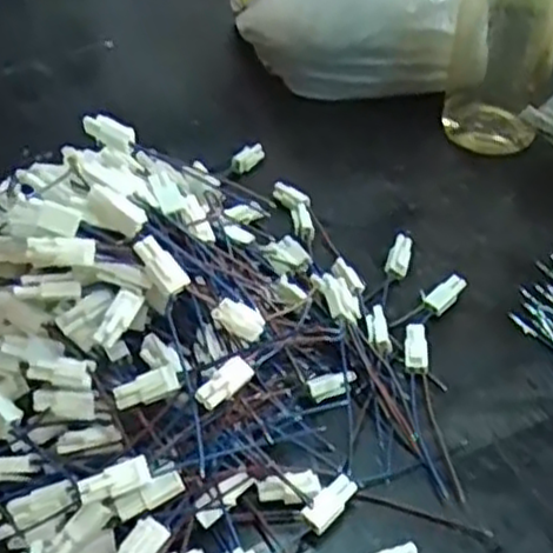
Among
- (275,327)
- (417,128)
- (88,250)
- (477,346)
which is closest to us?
(88,250)

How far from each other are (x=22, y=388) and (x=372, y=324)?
16.2cm

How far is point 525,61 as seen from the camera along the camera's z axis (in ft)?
1.691

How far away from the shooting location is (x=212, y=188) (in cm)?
38.3

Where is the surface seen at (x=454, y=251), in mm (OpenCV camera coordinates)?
(104, -15, 470)

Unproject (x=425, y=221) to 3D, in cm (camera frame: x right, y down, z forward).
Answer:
(9.1, -3.4, 49.3)

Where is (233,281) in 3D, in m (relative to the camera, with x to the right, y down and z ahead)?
(-0.018, 0.002, 0.348)

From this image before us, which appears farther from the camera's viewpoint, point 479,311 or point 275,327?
point 479,311

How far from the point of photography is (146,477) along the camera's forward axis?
308mm

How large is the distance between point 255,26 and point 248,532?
42.4 cm

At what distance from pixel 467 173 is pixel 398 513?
27.9 centimetres

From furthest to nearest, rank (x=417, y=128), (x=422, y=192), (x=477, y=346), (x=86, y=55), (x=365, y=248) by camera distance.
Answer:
1. (x=86, y=55)
2. (x=417, y=128)
3. (x=422, y=192)
4. (x=365, y=248)
5. (x=477, y=346)

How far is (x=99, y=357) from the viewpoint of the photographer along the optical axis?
0.341 metres

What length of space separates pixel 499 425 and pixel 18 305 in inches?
8.57

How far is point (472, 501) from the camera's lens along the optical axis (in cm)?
34.1

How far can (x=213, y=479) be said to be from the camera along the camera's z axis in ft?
1.054

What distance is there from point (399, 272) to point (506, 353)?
0.247ft

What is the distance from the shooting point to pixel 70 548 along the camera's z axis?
1.011 feet

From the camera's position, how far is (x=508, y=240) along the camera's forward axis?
47.4 centimetres

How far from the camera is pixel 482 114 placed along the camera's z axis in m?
0.588

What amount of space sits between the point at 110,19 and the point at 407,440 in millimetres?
616

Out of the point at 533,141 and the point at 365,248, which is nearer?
the point at 365,248

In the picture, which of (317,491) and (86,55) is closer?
(317,491)
